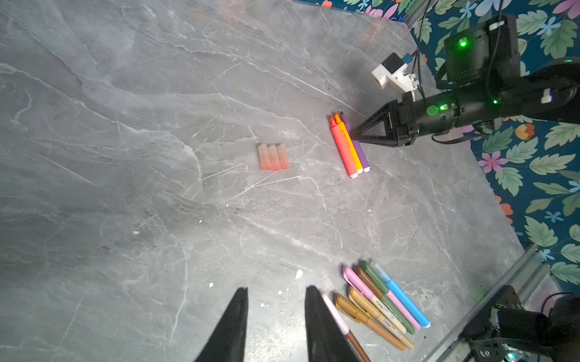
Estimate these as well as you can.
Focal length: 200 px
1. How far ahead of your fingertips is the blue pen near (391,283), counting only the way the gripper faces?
Around 0.163 m.
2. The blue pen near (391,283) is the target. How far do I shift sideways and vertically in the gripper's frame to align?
0.188 m to the right, then 0.197 m down.
